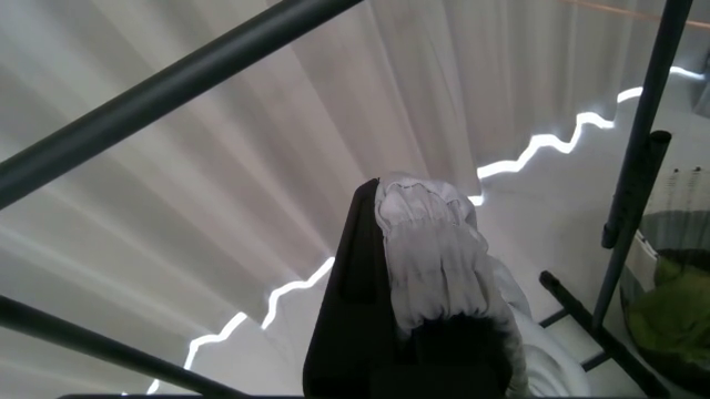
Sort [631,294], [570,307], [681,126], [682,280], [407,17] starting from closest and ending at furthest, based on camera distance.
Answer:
[682,280] → [631,294] → [407,17] → [570,307] → [681,126]

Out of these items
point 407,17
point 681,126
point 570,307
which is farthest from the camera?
point 681,126

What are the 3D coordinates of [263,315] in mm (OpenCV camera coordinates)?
(-361, 455, 1436)

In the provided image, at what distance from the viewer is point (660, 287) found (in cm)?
63.7

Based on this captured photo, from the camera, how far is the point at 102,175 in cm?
89.3

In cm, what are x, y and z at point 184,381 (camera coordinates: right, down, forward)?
(-23.2, 24.7, 48.8)

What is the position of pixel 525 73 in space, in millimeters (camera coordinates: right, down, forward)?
(565, -424, 1175)

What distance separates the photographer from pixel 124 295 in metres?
1.15

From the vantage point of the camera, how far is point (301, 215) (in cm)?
122.0

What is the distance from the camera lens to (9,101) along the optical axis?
72.9 centimetres

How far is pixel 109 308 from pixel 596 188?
1.72 m

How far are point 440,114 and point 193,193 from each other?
2.598 feet

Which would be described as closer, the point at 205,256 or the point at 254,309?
the point at 205,256

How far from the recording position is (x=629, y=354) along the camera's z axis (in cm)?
94.3

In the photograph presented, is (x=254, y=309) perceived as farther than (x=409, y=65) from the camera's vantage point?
Yes

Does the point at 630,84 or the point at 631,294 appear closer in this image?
the point at 631,294

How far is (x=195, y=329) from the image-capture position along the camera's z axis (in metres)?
1.40

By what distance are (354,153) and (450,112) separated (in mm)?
338

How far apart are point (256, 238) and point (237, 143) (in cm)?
37.9

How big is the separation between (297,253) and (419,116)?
2.162ft

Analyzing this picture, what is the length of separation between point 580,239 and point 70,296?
64.02 inches

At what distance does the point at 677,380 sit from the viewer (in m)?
0.87

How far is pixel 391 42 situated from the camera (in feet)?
3.10
